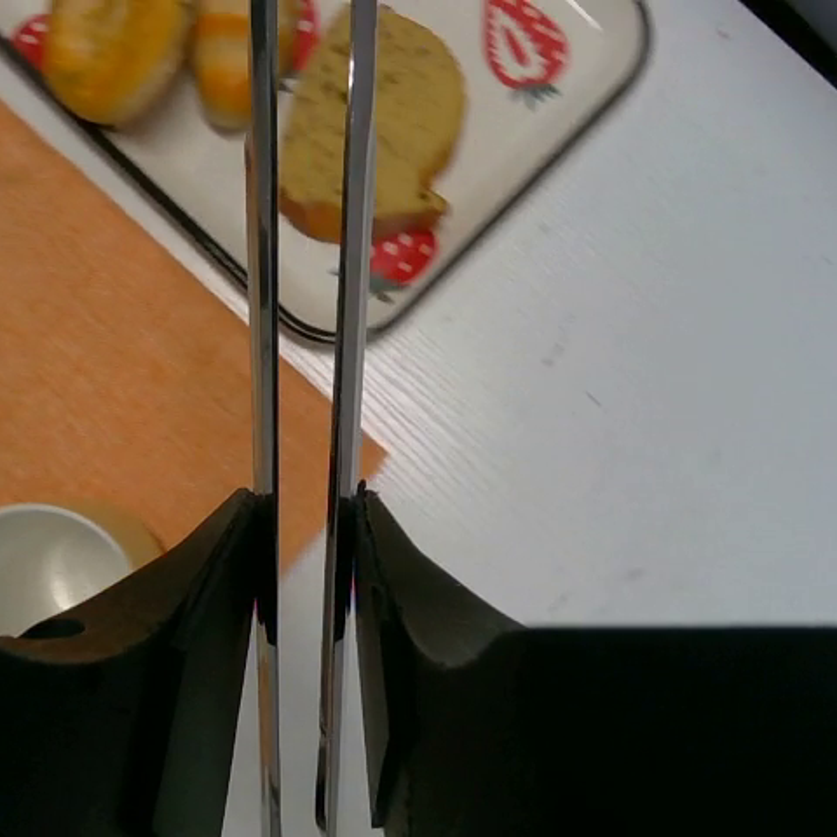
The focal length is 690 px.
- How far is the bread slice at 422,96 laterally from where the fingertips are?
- 4.9 centimetres to the right
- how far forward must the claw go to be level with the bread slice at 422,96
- 27.0 centimetres
